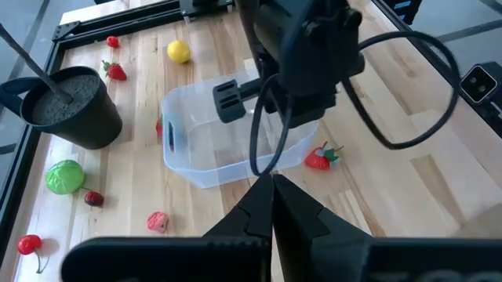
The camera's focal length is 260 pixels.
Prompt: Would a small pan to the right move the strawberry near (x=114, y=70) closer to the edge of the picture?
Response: yes

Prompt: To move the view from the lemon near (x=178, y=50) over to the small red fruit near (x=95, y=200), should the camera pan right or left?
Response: left

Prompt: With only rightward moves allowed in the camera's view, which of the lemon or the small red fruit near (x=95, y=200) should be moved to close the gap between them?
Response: the small red fruit

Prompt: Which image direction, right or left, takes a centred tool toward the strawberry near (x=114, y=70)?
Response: left

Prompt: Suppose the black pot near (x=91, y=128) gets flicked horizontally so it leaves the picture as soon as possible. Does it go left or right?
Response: left

